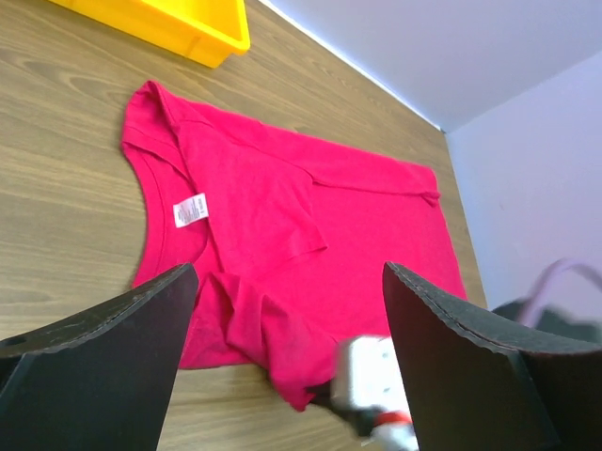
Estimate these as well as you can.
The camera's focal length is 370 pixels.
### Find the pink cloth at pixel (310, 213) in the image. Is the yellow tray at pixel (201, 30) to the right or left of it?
Left.

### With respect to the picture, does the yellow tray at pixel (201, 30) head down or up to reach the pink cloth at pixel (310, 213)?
Down.

